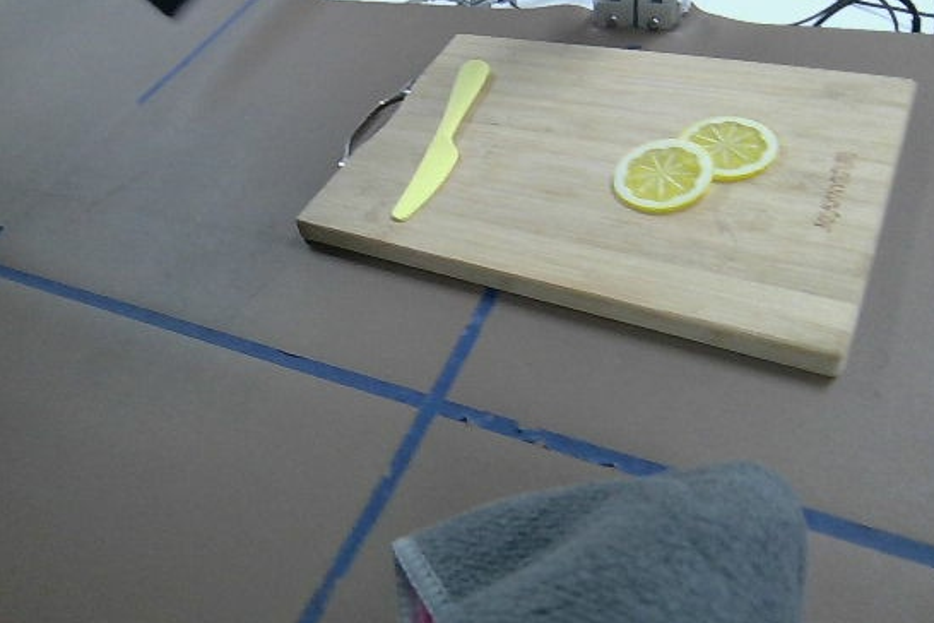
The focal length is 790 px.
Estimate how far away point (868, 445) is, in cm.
35.3
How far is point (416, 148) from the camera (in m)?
0.548
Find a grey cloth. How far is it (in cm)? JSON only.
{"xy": [654, 589], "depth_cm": 16.0}
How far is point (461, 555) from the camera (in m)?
0.189
